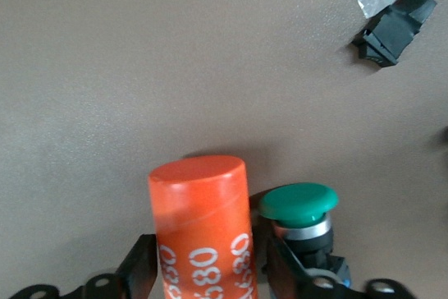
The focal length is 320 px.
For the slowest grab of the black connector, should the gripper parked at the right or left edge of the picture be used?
Left.
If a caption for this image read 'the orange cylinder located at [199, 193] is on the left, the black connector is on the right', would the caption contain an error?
No.
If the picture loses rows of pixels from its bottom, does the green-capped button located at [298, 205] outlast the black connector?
No.
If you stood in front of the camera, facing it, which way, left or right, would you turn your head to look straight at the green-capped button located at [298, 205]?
Left.
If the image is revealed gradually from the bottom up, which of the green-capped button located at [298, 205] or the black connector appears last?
The black connector.
